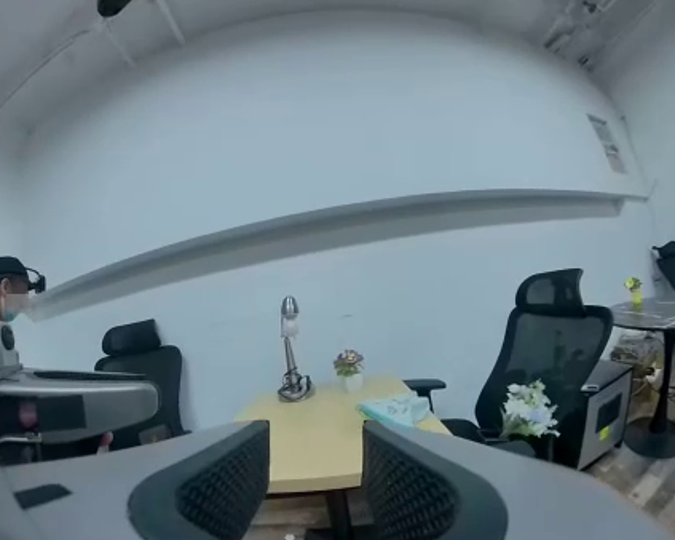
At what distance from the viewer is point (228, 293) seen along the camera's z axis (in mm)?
1151

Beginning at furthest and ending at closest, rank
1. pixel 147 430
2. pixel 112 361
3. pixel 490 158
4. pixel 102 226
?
1. pixel 490 158
2. pixel 102 226
3. pixel 112 361
4. pixel 147 430

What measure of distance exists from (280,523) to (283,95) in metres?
2.281

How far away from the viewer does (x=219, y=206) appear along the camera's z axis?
3.455 feet

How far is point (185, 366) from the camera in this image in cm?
106.9

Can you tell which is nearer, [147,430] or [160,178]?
[147,430]

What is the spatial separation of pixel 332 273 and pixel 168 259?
91.2 cm

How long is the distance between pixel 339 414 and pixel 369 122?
4.407 ft

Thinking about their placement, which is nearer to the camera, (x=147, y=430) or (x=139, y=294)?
(x=147, y=430)

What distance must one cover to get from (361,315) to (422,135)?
1015mm

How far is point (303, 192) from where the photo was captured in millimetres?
1100

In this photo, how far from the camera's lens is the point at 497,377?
0.901 meters

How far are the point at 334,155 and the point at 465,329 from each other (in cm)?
112.7

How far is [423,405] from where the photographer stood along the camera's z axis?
0.539 m

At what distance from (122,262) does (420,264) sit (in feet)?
5.249

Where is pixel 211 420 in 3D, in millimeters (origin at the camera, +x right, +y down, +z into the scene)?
(-676, 808, 1035)

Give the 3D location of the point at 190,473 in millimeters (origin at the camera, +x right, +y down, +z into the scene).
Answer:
(-41, 57, 46)

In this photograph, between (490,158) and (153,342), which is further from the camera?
(490,158)

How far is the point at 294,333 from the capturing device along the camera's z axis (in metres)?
0.754

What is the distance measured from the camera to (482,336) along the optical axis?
4.022ft

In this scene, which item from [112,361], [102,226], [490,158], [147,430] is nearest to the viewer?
[147,430]

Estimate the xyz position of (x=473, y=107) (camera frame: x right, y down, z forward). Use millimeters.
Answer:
(852, -1022, 1303)

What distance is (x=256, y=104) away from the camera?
115.3 cm
